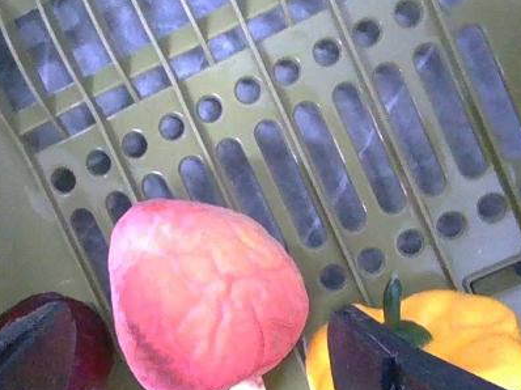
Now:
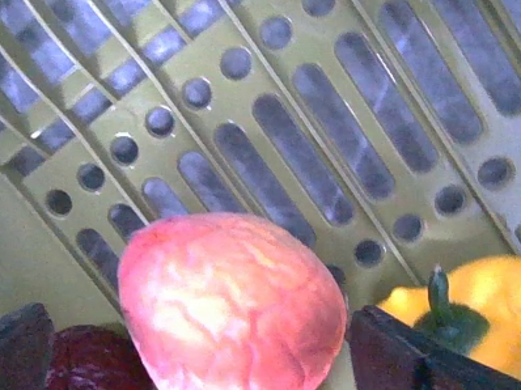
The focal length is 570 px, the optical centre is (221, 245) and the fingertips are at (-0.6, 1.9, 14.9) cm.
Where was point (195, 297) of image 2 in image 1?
[182, 255]
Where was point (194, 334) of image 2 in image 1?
[175, 286]
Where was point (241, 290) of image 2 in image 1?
[224, 256]
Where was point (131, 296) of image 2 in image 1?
[122, 250]
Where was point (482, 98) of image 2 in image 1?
[449, 160]
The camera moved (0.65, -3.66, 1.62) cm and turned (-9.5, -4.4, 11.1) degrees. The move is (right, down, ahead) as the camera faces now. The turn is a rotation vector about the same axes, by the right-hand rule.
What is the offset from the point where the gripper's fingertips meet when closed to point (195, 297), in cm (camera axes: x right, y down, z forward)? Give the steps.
Match in image 1: (182, 255)
Lens distortion: small
With the camera's turn undone = (182, 255) rotated by (9.5, 4.4, -11.1) degrees = (219, 164)
Shift in y = 164 − 297 = -133 px
Pixels from centre = 164 − 245 = -81 px
Depth = (focal length × move down − pixels from centre × move ahead) ÷ shift = (570 × (-3.66) − (-81) × 1.62) ÷ (-133) = (-2086.2 − (-131.22)) ÷ (-133) = -1954.98 ÷ (-133) = 14.7 cm
Right of the camera = (x − centre x) × depth ÷ focal length = (195 − 221) × 14.7 ÷ 570 = -0.7 cm
Down from the camera = (y − centre y) × depth ÷ focal length = (297 − 245) × 14.7 ÷ 570 = 1.3 cm
From the fingertips = (right, down, depth) − fingertips = (-0.7, 1.3, 14.7) − (-0.6, 1.9, 14.9) = (-0.1, -0.6, -0.2) cm
If I closed now, would that point be between the fingertips? yes
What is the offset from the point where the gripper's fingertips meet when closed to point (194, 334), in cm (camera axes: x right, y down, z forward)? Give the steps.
Match in image 1: (175, 286)
Lens distortion: small
With the camera's turn undone = (175, 286) rotated by (9.5, 4.4, -11.1) degrees = (218, 196)
Shift in y = 196 − 334 = -138 px
Pixels from centre = 196 − 245 = -49 px
Depth = (focal length × move down − pixels from centre × move ahead) ÷ shift = (570 × (-3.66) − (-49) × 1.62) ÷ (-138) = (-2086.2 − (-79.38)) ÷ (-138) = -2006.82 ÷ (-138) = 14.5 cm
Right of the camera = (x − centre x) × depth ÷ focal length = (194 − 221) × 14.5 ÷ 570 = -0.7 cm
Down from the camera = (y − centre y) × depth ÷ focal length = (334 − 245) × 14.5 ÷ 570 = 2.3 cm
From the fingertips = (right, down, depth) − fingertips = (-0.7, 2.3, 14.5) − (-0.6, 1.9, 14.9) = (-0.1, 0.4, -0.4) cm
If I closed now, would that point be between the fingertips? yes
